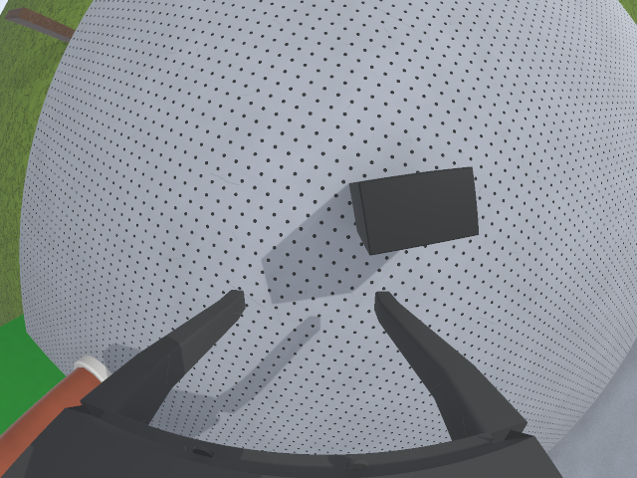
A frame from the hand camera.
Q: In three-dimensional space, how far apart are the surface at (520, 317) and the box @ (415, 209)? In cm, please. Reply in plain English.
A: That's roughly 19.7 cm.
Q: Find the real distance, not the image one, between the surface at (312, 309) and the surface at (363, 111). In cm, please. Reply in plain English.
A: My estimate is 16.0 cm.
Q: Need depth of the box @ (415, 209) from the camera. In cm, please. Reply in plain English.
A: It's 12.5 cm away.
Q: what depth is the surface at (520, 317) at
In cm, please. Reply in plain English.
A: Depth: 20.7 cm.
Q: Is the camera more than 40 cm away from the surface at (438, 274)?
A: no
Q: The surface at (333, 52) is how far from the camera? In cm, please. Reply in plain English.
A: Estimated at 17.2 cm.
